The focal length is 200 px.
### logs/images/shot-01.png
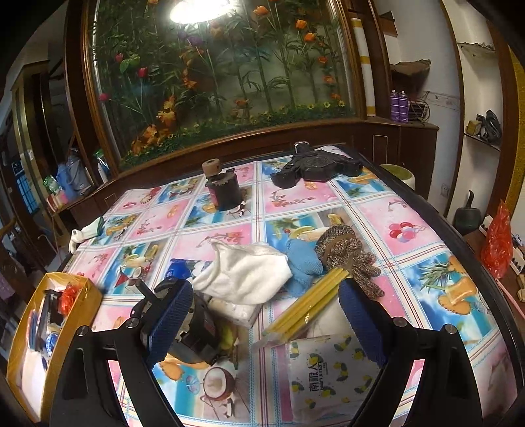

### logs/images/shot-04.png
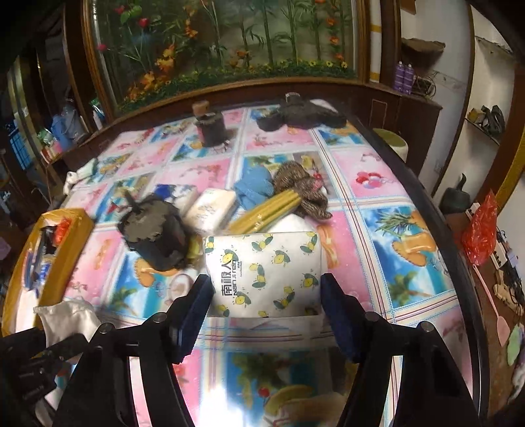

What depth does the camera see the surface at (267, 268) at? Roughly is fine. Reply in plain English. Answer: The surface at (267, 268) has a depth from the camera of 0.11m.
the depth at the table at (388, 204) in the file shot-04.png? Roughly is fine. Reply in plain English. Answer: The depth of the table at (388, 204) in the file shot-04.png is 0.23m.
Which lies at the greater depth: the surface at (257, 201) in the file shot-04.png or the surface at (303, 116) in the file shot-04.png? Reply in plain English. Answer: Of the surface at (257, 201) in the file shot-04.png and the surface at (303, 116) in the file shot-04.png, the one sitting further away is the surface at (303, 116) in the file shot-04.png.
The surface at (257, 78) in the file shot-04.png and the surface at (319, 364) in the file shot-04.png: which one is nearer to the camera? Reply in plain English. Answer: Of the surface at (319, 364) in the file shot-04.png and the surface at (257, 78) in the file shot-04.png, the one nearer the lens is the surface at (319, 364) in the file shot-04.png.
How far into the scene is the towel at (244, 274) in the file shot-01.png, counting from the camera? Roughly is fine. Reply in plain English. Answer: The distance between the lens and the towel at (244, 274) in the file shot-01.png is 0.16m.
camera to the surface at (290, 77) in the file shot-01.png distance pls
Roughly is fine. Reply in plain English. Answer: The surface at (290, 77) in the file shot-01.png is at a depth of 1.01m.
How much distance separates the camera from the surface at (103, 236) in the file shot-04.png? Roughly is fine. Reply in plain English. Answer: Seen from the camera, the surface at (103, 236) in the file shot-04.png lies at a depth of 0.24m.
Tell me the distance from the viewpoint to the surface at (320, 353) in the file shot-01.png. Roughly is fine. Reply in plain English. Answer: Along the camera's viewing axis, the surface at (320, 353) in the file shot-01.png is 0.11m out.
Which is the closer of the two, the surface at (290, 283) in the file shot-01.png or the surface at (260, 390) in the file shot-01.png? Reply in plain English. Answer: Between the surface at (290, 283) in the file shot-01.png and the surface at (260, 390) in the file shot-01.png, the one closer to the camera is the surface at (260, 390) in the file shot-01.png.
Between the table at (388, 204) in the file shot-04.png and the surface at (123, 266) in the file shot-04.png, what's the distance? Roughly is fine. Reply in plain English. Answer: The table at (388, 204) in the file shot-04.png and the surface at (123, 266) in the file shot-04.png sit about 0.35m from each other.
